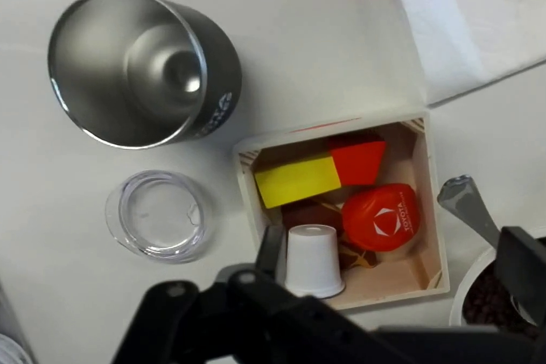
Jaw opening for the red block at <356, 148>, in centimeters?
3.4 centimeters
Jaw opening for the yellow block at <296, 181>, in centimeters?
2.8 centimeters
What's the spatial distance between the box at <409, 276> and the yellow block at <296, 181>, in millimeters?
122 millimeters
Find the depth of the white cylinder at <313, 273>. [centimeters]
30.1 centimeters
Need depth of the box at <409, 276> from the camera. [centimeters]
32.2 centimeters
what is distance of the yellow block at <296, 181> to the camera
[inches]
11.6 inches
